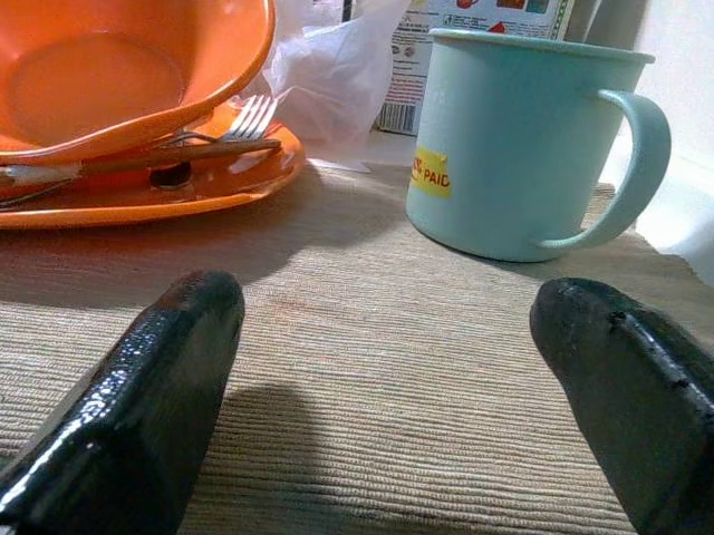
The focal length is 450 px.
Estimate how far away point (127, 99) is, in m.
0.24
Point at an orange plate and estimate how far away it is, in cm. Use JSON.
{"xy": [113, 208], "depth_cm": 13.3}
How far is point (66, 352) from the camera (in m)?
0.11
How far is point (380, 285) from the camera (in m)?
0.15
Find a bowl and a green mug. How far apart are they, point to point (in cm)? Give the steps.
Bowl: at (103, 77), depth ≈ 24.1 cm
Green mug: at (521, 114), depth ≈ 15.5 cm
Offset in the image plane ≈ 20.1 cm
Depth offset = 24.1 - 15.5 = 8.6 cm
Straight-line distance = sqrt(offset in the image plane^2 + depth offset^2) = sqrt(20.1^2 + 8.6^2) = 21.9 cm
